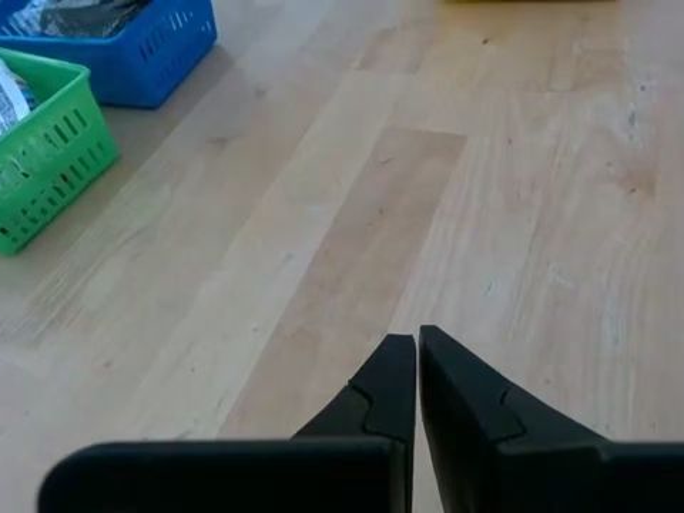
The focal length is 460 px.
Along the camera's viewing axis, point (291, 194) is 10 inches out.
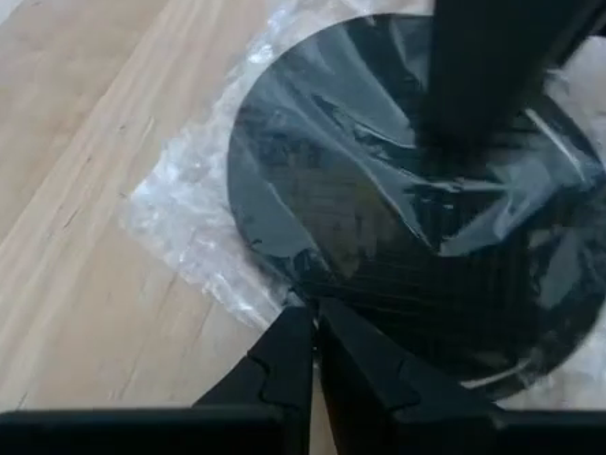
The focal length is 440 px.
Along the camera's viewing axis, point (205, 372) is 4 inches out.
